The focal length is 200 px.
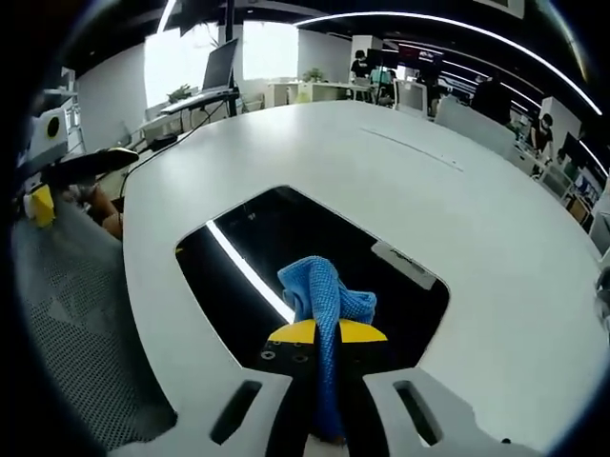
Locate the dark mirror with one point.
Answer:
(286, 248)

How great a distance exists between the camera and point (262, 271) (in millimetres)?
158

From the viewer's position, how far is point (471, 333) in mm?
116

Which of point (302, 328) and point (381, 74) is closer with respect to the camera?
point (302, 328)

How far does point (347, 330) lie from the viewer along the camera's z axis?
91 millimetres

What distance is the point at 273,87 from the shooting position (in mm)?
3494

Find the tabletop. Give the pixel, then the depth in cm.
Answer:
[457,190], 28.7 cm

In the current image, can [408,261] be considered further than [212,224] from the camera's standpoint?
No

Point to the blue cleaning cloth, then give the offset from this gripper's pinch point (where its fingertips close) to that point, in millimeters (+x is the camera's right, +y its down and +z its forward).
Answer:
(325, 295), offset (-6, -20, -20)

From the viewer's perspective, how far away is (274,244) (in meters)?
0.181

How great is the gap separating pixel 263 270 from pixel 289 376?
0.352ft

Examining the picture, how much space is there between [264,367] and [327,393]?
3.2 cm

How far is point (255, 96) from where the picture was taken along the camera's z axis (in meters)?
3.742

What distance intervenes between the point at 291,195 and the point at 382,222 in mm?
110

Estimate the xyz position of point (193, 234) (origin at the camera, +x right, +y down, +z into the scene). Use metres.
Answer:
(-0.131, 0.003, 0.185)

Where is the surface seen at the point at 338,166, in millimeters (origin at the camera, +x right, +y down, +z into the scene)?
(36, -106, 310)

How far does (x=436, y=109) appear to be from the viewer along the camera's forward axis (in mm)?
1524

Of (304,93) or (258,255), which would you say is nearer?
(258,255)

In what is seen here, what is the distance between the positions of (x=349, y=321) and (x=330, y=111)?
0.777m

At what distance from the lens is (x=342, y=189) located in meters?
0.255
